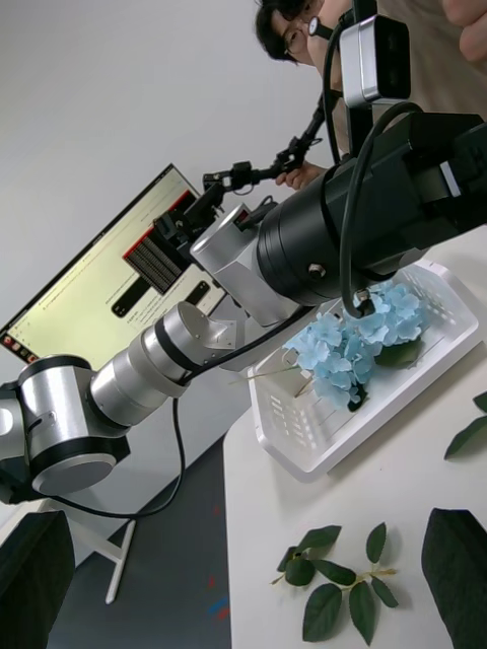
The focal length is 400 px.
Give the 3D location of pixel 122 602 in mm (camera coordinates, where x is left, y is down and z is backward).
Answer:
(696, 1664, -2366)

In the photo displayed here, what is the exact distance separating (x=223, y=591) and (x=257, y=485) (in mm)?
1365

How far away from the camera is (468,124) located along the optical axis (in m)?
0.220

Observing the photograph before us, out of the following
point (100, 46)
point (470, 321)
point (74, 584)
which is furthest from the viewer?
point (74, 584)

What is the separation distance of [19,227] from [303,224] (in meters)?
2.261

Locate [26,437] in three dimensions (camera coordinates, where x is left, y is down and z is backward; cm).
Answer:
(19.1, 10.1, -35.7)

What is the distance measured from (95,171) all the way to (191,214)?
4.487 ft

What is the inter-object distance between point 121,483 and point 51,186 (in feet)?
6.705

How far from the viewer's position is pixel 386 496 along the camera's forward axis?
1.673 feet

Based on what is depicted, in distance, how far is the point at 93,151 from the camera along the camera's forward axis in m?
2.031

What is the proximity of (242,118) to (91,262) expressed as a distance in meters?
1.085

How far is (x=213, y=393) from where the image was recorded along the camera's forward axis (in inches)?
103.41

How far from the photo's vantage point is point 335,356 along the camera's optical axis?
63.8cm

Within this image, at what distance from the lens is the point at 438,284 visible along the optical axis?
56.0cm

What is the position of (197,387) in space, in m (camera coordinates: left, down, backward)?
(0.266, 0.403, -2.597)

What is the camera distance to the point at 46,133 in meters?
1.977

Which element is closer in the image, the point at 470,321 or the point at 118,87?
the point at 470,321

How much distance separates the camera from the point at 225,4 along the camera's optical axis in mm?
1877

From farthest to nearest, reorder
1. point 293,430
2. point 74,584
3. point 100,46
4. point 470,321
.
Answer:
1. point 74,584
2. point 100,46
3. point 293,430
4. point 470,321

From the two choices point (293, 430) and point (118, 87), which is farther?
point (118, 87)

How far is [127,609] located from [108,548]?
0.534 metres

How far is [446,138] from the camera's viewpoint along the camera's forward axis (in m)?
0.203

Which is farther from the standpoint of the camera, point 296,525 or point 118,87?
point 118,87
